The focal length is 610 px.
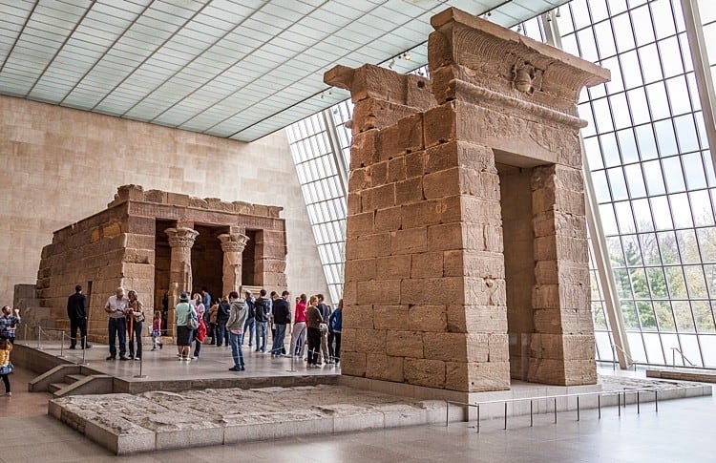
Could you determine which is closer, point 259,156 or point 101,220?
point 101,220

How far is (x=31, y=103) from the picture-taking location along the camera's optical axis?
26.2 metres

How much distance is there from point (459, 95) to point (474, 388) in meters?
4.44

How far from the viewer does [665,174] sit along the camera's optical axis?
1895cm

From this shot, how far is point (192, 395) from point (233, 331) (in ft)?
7.95

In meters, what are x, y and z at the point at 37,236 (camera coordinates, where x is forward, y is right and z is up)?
(25.77, -13.48, -0.20)

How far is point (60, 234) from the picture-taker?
22719 mm

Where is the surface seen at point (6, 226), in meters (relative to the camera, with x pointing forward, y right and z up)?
(25.12, -14.44, 0.20)

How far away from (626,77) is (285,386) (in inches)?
586

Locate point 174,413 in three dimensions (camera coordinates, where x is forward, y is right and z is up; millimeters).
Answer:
(7289, -2188, -2171)

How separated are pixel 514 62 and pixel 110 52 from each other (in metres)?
16.0

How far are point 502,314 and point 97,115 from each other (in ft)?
79.2

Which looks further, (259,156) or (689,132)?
(259,156)

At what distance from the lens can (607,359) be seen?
22094 mm

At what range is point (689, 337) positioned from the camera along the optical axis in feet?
64.2

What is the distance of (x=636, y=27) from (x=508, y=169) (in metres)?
10.1

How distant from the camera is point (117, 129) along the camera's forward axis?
28344mm

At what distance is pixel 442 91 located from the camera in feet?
31.9

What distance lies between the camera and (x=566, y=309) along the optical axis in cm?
1036

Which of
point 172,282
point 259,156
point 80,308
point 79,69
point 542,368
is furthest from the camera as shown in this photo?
point 259,156

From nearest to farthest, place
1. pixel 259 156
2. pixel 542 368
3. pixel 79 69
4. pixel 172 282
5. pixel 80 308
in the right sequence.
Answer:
pixel 542 368 < pixel 80 308 < pixel 172 282 < pixel 79 69 < pixel 259 156

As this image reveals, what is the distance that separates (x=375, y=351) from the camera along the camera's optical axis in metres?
10.5

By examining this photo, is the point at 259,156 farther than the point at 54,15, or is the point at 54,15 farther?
the point at 259,156
